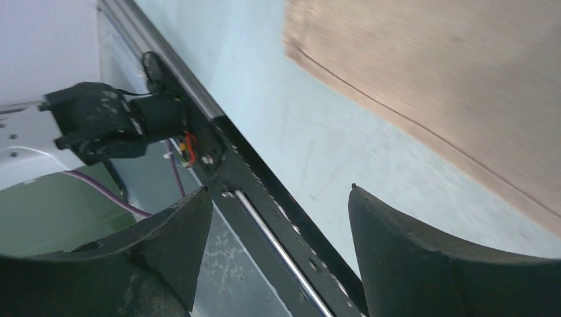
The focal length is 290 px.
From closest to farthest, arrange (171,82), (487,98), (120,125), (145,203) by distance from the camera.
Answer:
(487,98) < (120,125) < (171,82) < (145,203)

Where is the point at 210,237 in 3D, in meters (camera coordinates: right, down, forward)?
(-0.122, 0.133, 0.481)

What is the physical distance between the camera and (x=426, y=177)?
0.665 ft

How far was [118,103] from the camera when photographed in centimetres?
33.5

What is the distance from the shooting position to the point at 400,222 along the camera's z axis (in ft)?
0.312

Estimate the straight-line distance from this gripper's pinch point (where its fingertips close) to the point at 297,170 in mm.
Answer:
144

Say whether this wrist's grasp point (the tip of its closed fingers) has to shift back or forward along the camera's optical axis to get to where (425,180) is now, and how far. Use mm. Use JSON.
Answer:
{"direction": "forward", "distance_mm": 54}

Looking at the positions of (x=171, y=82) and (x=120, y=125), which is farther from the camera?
(x=171, y=82)

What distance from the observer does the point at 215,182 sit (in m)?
0.409

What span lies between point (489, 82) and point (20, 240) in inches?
61.14

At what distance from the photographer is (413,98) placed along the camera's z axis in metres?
0.189

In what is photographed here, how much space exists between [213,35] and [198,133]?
13.4 cm

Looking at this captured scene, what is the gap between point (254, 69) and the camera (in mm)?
291

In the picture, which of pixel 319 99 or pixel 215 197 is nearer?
pixel 319 99

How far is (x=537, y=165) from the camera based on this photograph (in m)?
0.156

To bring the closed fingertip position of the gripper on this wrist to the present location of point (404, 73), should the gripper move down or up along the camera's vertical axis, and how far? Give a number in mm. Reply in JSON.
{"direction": "up", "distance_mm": 73}

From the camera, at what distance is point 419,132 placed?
0.639 feet

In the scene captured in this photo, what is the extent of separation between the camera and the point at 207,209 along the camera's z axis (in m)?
0.137

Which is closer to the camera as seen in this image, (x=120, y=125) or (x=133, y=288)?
(x=133, y=288)

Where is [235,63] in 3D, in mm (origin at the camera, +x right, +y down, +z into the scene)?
(-52, -103, 308)

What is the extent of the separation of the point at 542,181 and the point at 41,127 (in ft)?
1.392

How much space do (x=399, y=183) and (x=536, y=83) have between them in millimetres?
102

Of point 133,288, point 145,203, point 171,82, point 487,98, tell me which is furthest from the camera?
point 145,203

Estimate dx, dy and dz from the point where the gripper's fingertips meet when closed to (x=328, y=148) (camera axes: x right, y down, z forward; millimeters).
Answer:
(42, -26, 107)

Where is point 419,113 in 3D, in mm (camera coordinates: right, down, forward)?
(91, -30, 190)

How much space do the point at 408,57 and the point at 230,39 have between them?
191 millimetres

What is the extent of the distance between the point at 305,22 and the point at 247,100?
111mm
